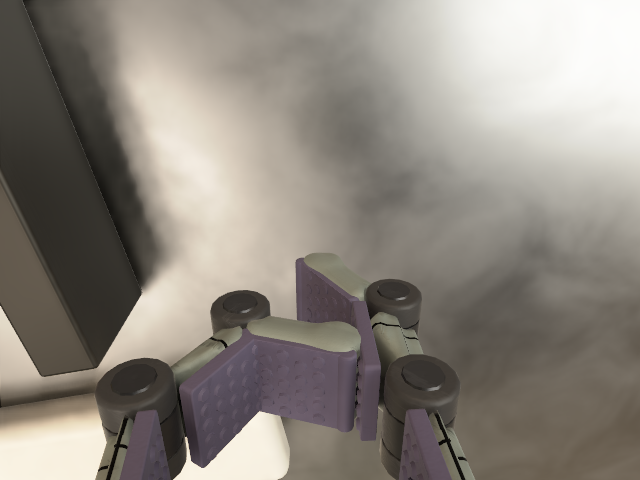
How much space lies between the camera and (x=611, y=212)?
21.6cm

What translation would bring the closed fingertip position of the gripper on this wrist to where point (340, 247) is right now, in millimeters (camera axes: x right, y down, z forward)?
(13, -15, 82)

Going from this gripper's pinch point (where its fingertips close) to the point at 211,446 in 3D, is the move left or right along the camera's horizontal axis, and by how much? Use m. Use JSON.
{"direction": "left", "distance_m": 0.020}

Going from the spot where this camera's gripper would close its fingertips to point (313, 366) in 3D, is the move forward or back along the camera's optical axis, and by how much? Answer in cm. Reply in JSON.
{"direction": "back", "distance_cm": 3.5}

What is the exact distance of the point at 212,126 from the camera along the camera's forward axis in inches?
7.66

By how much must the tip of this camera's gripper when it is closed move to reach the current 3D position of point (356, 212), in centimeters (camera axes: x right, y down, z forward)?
(2.0, -3.1, 7.4)

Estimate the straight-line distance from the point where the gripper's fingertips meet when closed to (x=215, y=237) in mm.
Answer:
92

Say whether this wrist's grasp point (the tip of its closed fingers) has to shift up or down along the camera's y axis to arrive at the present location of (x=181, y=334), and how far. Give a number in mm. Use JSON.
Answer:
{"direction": "down", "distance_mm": 30}

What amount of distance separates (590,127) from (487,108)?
46mm

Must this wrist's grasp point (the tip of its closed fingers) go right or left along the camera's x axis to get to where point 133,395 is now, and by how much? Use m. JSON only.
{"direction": "left", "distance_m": 0.032}

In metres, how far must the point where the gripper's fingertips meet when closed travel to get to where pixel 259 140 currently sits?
0.088

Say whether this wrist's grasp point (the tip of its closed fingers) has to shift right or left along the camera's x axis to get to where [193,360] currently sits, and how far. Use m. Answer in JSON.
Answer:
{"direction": "left", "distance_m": 0.024}

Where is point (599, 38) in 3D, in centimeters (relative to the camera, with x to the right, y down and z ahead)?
(11.0, -8.0, 18.4)

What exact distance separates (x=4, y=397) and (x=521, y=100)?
301 mm

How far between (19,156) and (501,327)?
226 mm

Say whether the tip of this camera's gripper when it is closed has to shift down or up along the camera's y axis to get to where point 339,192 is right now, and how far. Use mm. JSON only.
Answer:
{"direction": "up", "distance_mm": 40}

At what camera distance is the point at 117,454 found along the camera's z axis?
0.077 meters

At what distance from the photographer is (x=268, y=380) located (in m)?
0.109

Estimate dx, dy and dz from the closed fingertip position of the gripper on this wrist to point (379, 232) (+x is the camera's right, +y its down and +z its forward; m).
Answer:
(0.031, -0.022, 0.079)

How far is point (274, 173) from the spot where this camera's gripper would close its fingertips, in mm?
83
